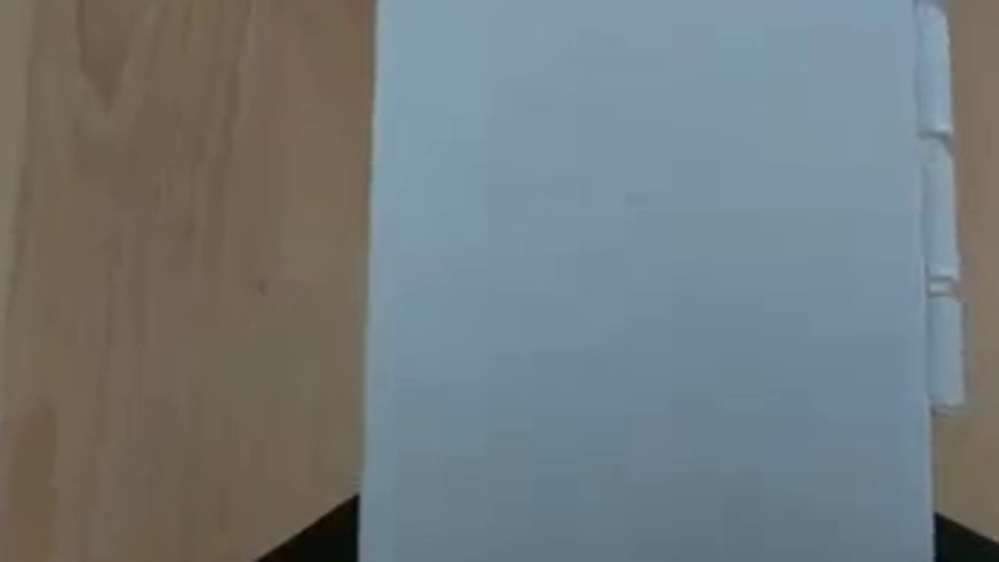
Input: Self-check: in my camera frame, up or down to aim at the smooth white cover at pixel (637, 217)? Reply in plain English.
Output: The gripper should go up.
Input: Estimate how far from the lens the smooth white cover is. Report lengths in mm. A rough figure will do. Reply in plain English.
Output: Depth: 82mm.
